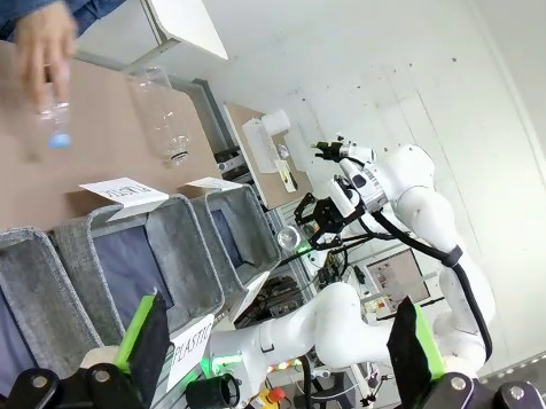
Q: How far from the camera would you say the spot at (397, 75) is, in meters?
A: roughly 3.04 m
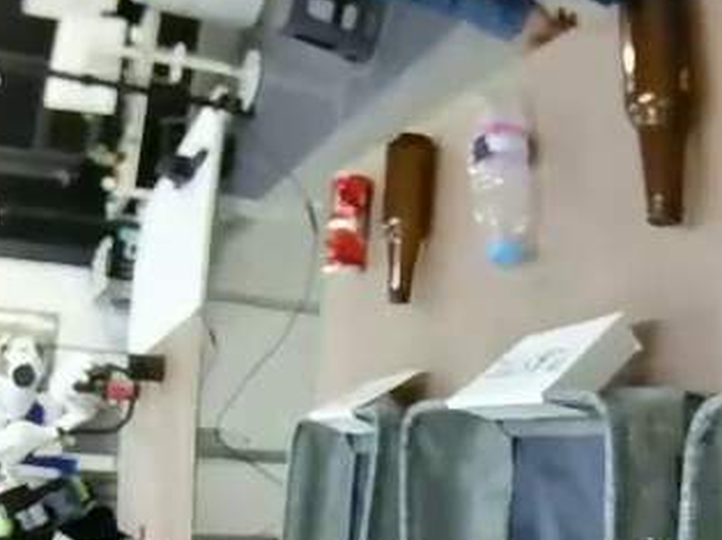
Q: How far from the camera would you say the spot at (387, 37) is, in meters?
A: roughly 3.12 m
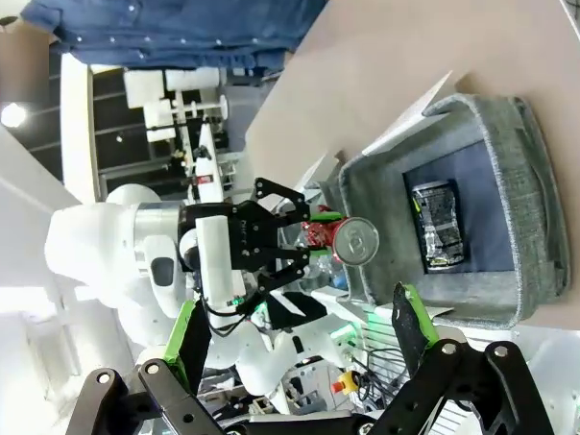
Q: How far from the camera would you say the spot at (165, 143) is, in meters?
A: roughly 5.81 m
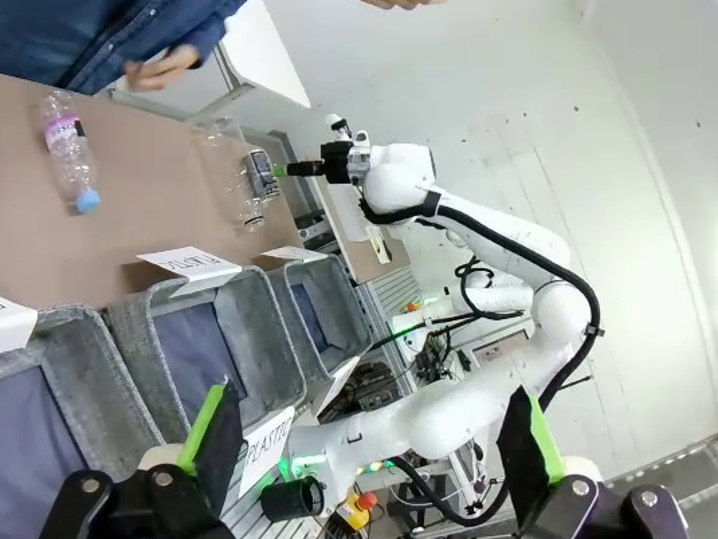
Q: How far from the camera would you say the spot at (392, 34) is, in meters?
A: roughly 2.80 m
